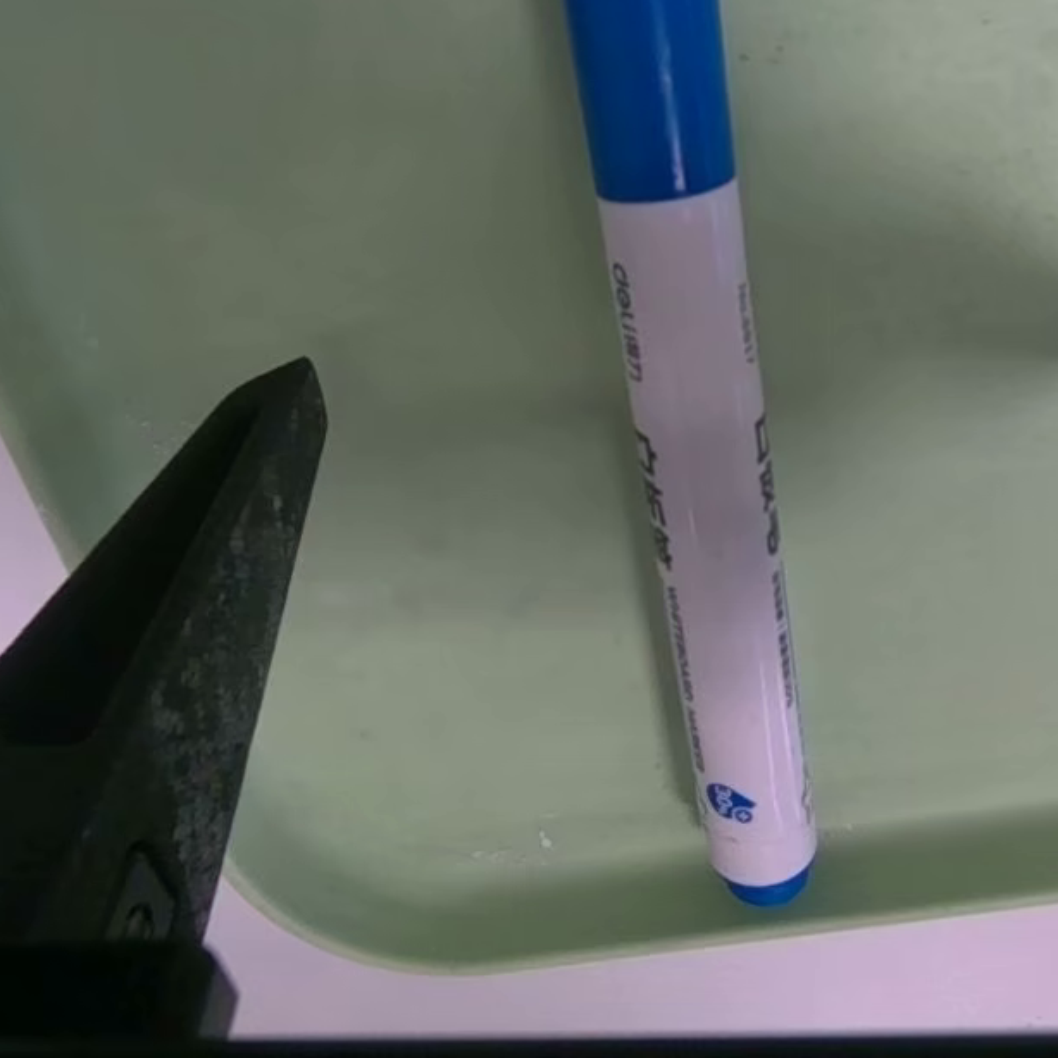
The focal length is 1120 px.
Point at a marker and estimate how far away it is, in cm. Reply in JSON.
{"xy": [698, 509], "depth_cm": 13.3}
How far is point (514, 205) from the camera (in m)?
0.132
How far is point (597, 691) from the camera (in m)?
0.163
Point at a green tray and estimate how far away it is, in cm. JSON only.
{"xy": [926, 643], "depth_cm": 15.9}
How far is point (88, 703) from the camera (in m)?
0.077
